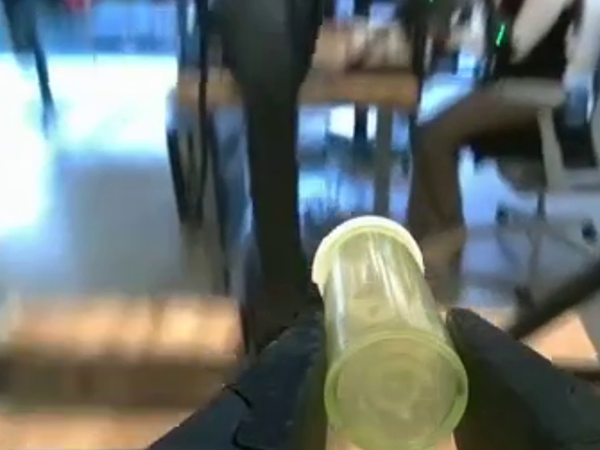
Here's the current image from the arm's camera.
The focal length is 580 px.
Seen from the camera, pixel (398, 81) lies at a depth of 1725 millimeters.
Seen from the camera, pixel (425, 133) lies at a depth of 1952 millimeters.
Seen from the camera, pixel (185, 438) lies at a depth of 62 millimeters.
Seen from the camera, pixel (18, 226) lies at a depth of 2715 millimeters.
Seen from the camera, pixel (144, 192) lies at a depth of 3009 millimeters.
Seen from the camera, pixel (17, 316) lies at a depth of 784 millimeters.
